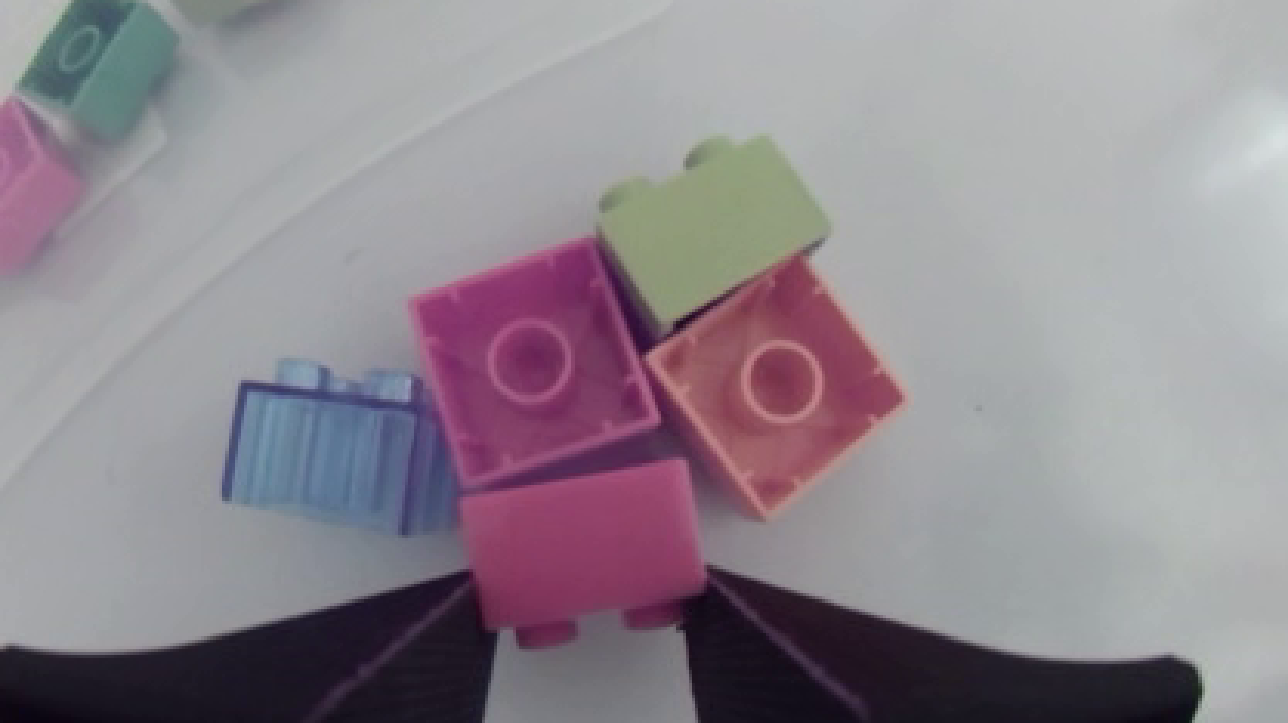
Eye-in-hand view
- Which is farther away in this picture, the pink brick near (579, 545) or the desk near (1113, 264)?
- The desk
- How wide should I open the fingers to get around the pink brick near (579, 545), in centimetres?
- 1.8 cm
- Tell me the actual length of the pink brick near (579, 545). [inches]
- 1.2 in
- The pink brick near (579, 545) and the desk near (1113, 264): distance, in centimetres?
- 14.0 cm
